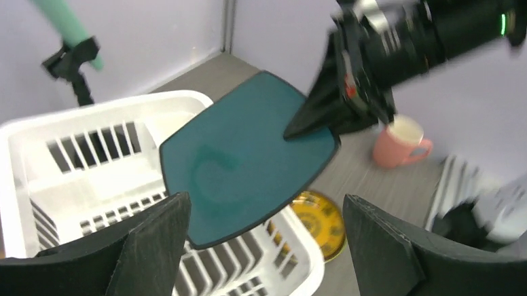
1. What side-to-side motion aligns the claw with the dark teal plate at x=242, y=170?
26 millimetres left.
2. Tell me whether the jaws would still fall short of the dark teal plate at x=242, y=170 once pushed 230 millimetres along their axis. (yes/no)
No.
